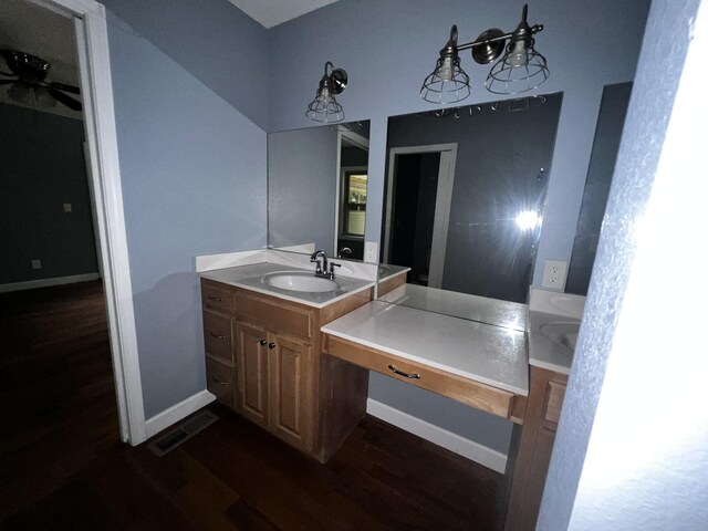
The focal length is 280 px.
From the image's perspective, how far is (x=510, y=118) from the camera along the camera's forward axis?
1264 millimetres

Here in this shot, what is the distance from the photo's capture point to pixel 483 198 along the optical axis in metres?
1.36

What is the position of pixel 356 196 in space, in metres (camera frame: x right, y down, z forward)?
(0.02, -0.43, 1.71)

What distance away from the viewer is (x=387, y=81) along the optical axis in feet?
4.91

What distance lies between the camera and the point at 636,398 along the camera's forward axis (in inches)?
11.9

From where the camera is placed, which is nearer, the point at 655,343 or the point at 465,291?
the point at 655,343

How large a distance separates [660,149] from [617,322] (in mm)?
181

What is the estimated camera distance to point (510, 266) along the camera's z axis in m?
1.35

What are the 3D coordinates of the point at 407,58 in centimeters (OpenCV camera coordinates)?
(28, -107, 142)

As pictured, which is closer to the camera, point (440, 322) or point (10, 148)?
point (440, 322)

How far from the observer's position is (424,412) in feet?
5.23

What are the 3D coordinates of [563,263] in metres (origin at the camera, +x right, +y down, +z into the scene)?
(0.91, -0.01, 1.20)

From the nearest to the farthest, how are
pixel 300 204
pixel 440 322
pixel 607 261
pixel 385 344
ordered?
pixel 607 261, pixel 385 344, pixel 440 322, pixel 300 204

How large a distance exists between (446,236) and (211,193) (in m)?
1.41

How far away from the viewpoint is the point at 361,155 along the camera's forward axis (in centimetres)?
166

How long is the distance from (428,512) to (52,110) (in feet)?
19.1

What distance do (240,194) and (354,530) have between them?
1.89m

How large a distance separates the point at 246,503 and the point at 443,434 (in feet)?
3.38

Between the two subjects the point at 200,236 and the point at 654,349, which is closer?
the point at 654,349

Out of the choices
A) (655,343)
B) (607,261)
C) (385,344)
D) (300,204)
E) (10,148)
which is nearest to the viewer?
(655,343)

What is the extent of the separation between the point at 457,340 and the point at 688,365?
943 mm

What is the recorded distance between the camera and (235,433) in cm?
160

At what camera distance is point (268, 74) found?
1914 mm
